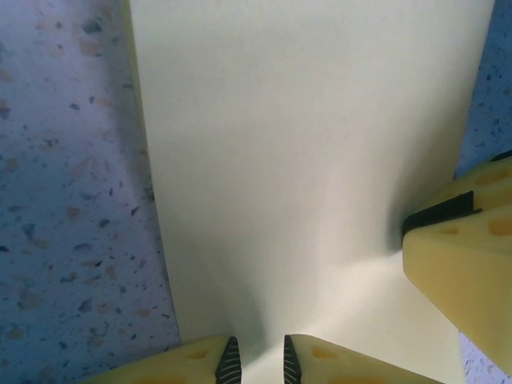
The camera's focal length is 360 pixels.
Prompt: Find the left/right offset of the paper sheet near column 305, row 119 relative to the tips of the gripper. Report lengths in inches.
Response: 0.4 in right

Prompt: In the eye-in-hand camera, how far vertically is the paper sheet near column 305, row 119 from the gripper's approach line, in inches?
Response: 2.2 in up

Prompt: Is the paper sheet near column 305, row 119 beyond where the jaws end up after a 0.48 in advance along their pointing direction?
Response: yep

